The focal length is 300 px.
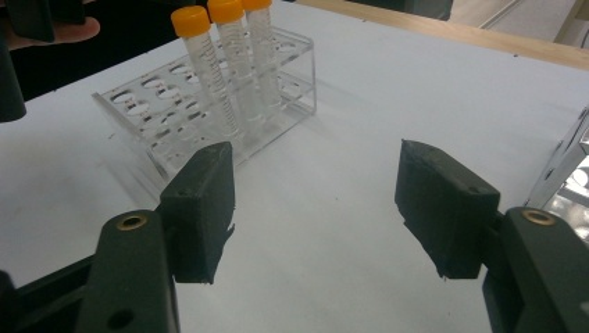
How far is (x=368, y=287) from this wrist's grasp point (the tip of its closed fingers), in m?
0.10

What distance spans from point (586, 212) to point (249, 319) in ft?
0.63

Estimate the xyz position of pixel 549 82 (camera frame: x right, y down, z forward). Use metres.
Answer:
(0.251, -0.083, 0.295)

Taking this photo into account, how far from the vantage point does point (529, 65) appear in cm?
31.7

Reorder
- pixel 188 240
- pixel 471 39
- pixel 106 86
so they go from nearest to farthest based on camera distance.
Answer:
pixel 188 240 < pixel 106 86 < pixel 471 39

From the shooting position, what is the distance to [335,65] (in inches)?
13.99

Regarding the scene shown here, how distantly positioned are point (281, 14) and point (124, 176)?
359mm

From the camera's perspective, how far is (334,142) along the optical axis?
0.26 meters

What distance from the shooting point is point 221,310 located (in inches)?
6.87

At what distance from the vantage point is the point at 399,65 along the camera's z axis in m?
0.34

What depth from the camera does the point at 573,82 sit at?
29.0 centimetres

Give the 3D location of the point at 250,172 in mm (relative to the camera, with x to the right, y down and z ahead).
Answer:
(-35, 5, 248)

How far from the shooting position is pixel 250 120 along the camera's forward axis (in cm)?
24.6

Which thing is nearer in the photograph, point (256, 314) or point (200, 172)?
point (200, 172)

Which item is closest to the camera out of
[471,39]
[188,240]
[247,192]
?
[188,240]

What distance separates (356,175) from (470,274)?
0.532ft

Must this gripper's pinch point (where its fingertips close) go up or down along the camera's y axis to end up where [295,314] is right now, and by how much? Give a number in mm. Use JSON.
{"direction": "down", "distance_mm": 77}

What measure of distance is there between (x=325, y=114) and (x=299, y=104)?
0.03 m

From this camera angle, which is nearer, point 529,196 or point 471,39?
point 529,196

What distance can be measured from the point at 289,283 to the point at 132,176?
16.7 centimetres

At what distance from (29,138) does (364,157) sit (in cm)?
34.0

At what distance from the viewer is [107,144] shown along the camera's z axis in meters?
0.29

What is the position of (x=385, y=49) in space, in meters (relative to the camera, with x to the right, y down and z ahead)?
(0.113, -0.145, 0.373)

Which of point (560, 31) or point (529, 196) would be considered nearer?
point (529, 196)

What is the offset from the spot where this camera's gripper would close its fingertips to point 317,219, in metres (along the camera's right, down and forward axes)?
(0.007, 0.031, 0.099)

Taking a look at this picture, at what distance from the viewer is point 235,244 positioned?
0.20 m

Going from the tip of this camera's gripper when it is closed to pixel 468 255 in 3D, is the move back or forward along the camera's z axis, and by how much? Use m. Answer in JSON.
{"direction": "back", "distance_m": 0.039}
